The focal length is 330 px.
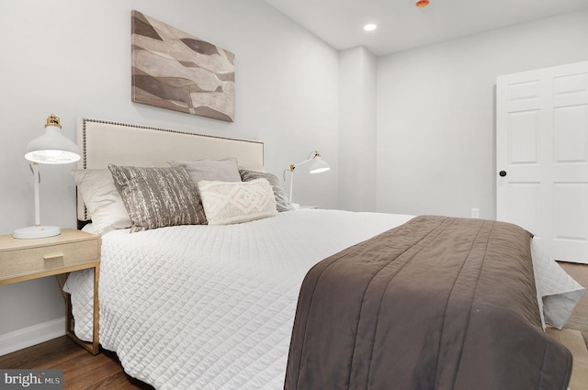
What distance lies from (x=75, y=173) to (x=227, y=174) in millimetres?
850

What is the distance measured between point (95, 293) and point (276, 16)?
297cm

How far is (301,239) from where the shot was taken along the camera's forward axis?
1342 mm

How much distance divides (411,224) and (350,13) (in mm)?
2611

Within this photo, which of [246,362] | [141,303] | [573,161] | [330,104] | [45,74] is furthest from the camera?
[330,104]

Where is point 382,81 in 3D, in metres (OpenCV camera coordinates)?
(1.23, -1.58, 4.53)

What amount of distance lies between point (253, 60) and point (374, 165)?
2299 millimetres

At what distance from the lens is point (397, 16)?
3.42 m

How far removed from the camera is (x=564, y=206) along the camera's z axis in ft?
10.8

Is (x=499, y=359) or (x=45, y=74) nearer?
(x=499, y=359)

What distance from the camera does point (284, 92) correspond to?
3.44m

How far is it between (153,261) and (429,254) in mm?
1009

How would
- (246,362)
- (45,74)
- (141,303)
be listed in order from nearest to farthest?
(246,362) < (141,303) < (45,74)

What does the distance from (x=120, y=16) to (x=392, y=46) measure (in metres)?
3.29

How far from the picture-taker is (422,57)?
165 inches

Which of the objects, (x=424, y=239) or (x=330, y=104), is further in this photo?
(x=330, y=104)

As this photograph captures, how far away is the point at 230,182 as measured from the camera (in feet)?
6.85

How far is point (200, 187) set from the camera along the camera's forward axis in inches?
74.0

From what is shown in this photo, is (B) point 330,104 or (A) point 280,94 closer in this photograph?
(A) point 280,94

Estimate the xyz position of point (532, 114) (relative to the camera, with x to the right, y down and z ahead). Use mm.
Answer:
(2497, -847, 3416)

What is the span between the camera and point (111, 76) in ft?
6.64

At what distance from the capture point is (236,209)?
1895mm

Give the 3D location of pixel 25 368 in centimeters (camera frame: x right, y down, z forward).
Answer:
(-124, 80, 150)
